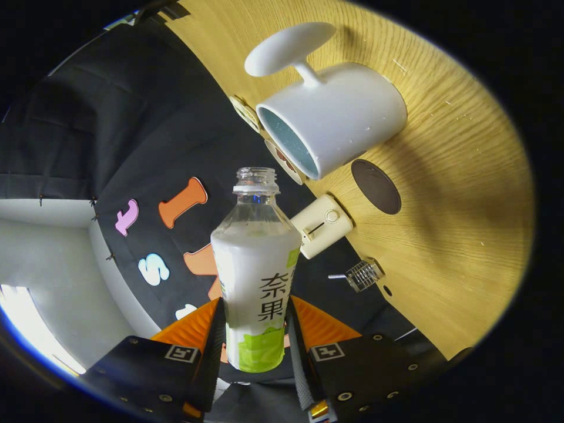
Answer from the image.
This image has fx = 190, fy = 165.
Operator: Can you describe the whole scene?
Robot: A fisheye view shows a gripper holding a clear bottle with a white and green label. Behind it is a light wooden surface with a white mug-like object, a dark oval, a small cream-colored item and a metal item. On the other side, colorful letter shapes are set against black fabric.
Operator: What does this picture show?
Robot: A gripper with black and orange fingers holds an open bottle of white liquid near a wooden table with a white mug-like object on it.
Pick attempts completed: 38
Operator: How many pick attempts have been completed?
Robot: 38 pick attempts have been completed.
Operator: Estimate the distance between the camera and the bottle @ 255,276.
Robot: Approximately 96 mm
